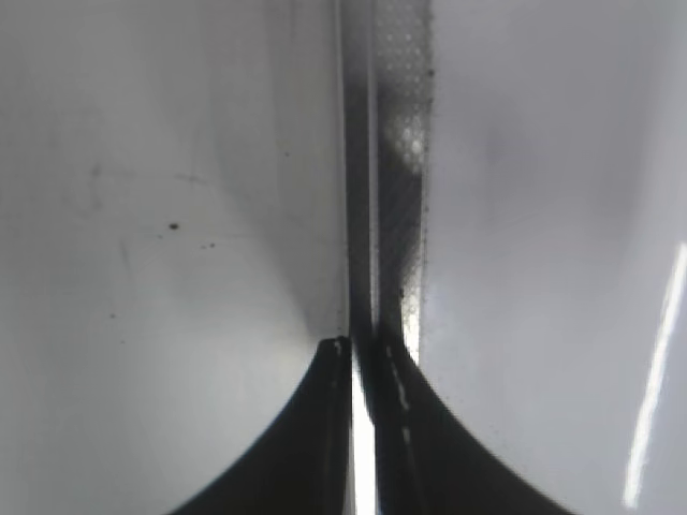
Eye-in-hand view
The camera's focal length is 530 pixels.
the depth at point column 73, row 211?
It's about 11.1 cm away.
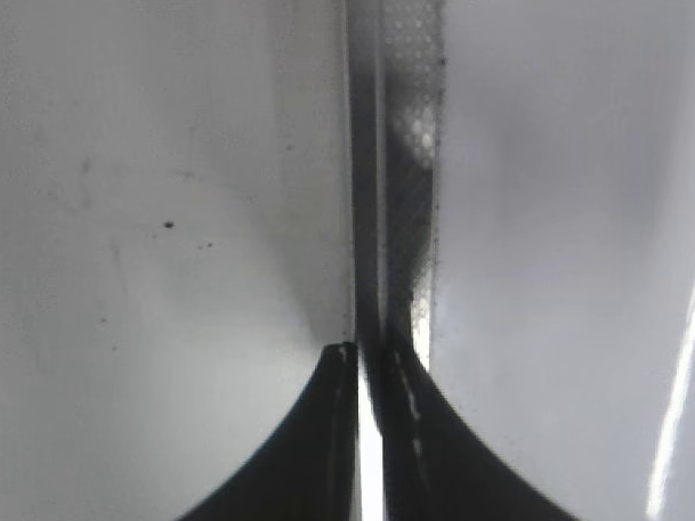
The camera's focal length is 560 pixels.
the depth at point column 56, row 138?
It's about 10.6 cm away.
